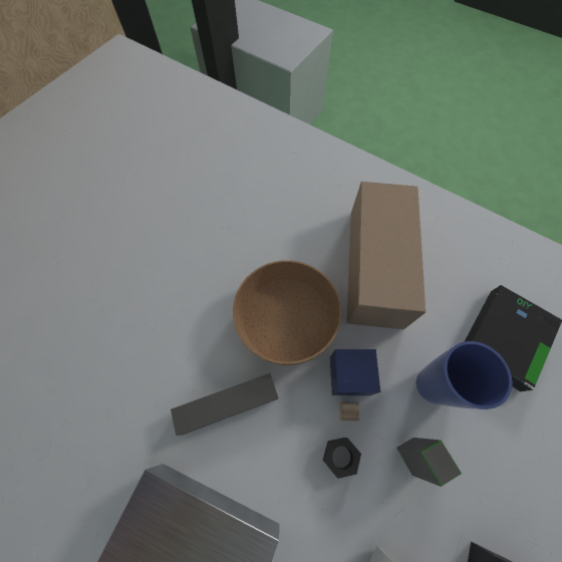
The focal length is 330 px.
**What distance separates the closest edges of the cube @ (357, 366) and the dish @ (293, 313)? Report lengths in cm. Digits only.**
0.7

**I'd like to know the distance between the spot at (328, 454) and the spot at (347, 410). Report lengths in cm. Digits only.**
4.5

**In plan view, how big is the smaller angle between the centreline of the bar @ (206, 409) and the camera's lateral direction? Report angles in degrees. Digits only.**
20

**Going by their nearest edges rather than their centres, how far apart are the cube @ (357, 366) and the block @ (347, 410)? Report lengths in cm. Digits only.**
0.8

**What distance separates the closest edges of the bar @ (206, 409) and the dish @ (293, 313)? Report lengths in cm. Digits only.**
1.0

